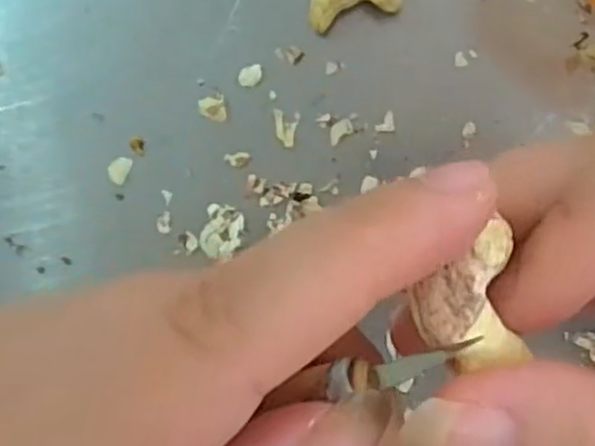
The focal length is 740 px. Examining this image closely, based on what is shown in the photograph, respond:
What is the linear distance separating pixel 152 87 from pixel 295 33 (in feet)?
0.155

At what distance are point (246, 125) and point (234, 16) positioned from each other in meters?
0.034

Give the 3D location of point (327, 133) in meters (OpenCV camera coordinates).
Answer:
(0.010, -0.028, 0.224)

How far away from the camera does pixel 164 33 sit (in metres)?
0.229

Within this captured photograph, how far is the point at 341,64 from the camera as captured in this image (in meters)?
0.223

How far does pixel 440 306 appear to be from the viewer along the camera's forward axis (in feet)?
0.347

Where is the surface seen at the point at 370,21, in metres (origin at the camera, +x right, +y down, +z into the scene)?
(0.023, -0.062, 0.222)

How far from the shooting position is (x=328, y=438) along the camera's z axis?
0.109 meters

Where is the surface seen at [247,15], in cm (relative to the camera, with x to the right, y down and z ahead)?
(-1.5, -6.4, 22.6)

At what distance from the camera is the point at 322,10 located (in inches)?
8.45

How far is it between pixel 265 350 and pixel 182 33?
158 millimetres

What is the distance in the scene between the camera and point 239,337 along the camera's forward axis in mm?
92

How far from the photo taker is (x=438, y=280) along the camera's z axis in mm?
106

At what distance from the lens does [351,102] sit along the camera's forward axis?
223 mm

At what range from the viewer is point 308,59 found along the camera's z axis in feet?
0.735
